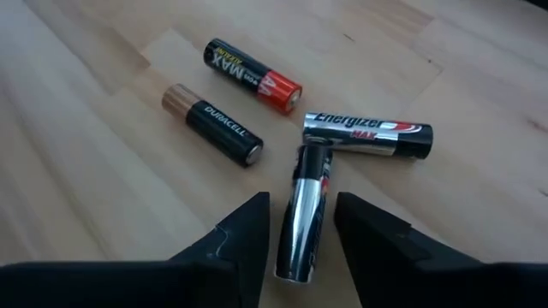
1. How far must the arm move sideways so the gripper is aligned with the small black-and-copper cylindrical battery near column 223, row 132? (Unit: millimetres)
I'd say 30 millimetres left.
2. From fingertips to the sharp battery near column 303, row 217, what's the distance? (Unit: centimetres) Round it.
I'd put it at 2 centimetres.
